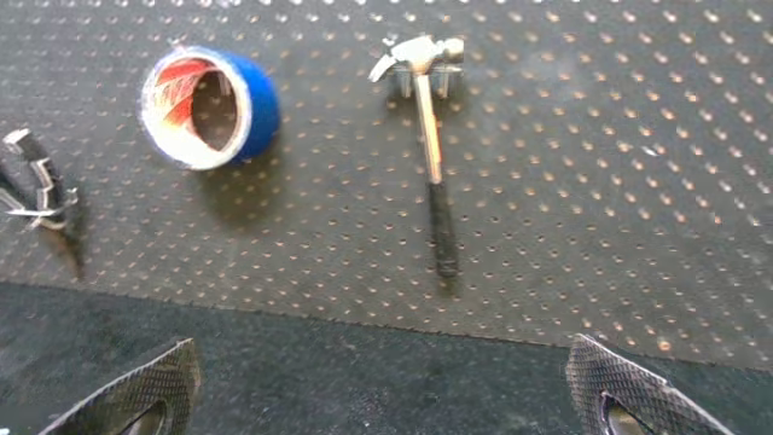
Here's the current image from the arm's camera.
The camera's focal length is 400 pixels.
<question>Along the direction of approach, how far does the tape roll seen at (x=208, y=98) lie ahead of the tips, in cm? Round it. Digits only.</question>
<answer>27</answer>
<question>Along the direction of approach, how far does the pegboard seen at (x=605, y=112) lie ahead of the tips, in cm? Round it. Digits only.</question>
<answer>22</answer>
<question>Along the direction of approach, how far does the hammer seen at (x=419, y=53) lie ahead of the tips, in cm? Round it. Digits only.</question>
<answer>24</answer>
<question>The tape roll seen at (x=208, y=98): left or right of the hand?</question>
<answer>left</answer>
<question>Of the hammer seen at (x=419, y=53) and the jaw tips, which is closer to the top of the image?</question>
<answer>the hammer seen at (x=419, y=53)</answer>
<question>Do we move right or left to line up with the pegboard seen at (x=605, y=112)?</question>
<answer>right</answer>
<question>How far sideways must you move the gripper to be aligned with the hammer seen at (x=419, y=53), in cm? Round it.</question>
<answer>2 to the right</answer>
